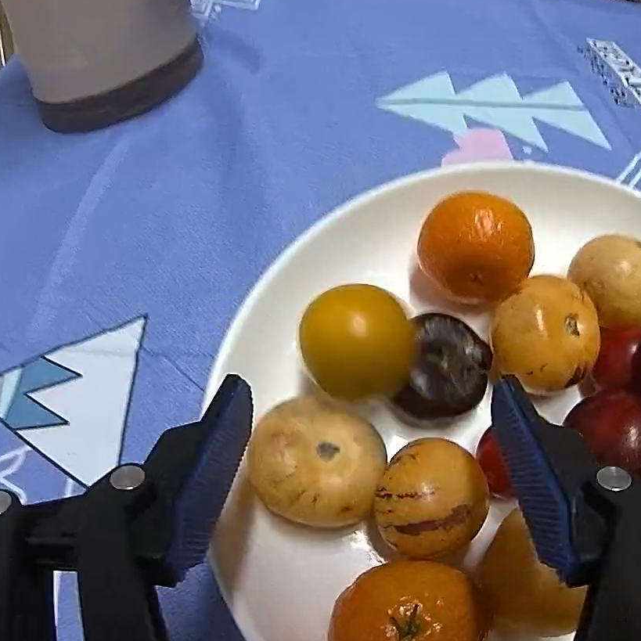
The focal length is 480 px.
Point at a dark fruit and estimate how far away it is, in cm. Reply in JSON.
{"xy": [441, 366], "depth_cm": 16.5}
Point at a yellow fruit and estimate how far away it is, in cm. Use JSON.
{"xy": [358, 341], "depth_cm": 14.2}
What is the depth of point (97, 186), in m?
0.27
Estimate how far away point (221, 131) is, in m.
0.31
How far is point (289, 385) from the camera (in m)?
0.17
